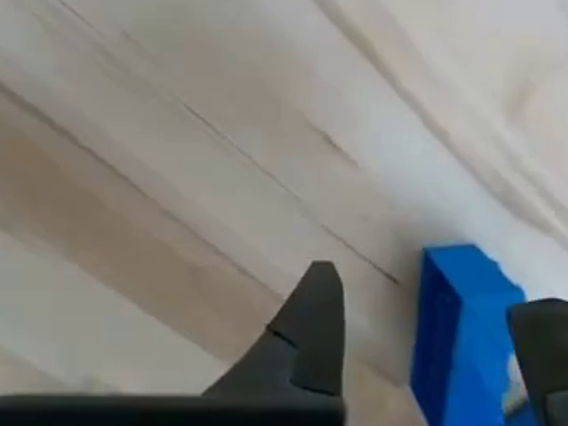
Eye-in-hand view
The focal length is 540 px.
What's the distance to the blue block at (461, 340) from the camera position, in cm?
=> ~16.8cm
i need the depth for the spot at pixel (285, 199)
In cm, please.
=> ~17.3cm
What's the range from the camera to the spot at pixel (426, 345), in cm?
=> ~19.3cm
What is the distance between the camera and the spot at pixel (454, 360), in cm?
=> ~17.2cm
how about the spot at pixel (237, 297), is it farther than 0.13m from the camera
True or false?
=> True
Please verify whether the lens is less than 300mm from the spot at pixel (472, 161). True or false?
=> True
